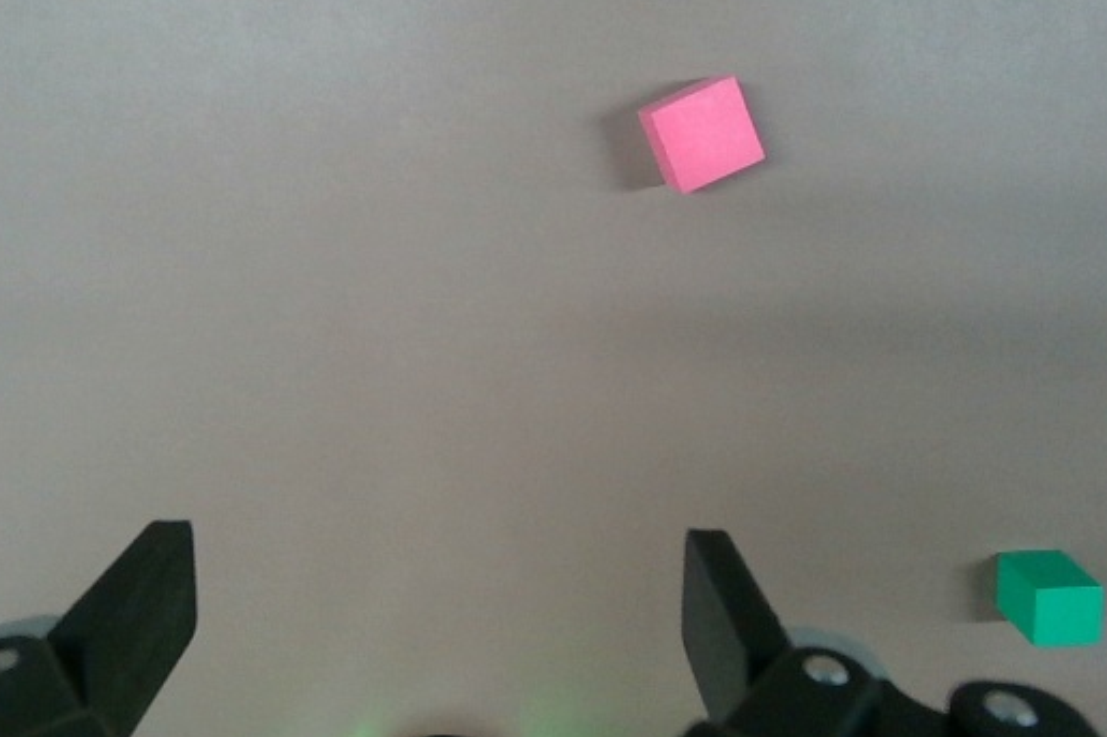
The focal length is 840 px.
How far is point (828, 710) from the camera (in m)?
0.097
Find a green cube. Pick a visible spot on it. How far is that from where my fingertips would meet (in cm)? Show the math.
Where the fingertips would meet: at (440, 575), depth ≈ 16.4 cm
Green cube: at (1047, 594), depth ≈ 62.0 cm
Forward = object depth - fingertip depth = 62.0 - 16.4 = 45.6 cm
Right of the fingertips ≈ 42.7 cm
Down from the fingertips ≈ 18.8 cm
Distance = sqrt(forward^2 + right^2 + down^2) = sqrt(45.6^2 + 42.7^2 + 18.8^2) = 65.2 cm
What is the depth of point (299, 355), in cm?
65.0
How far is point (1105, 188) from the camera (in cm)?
60.6
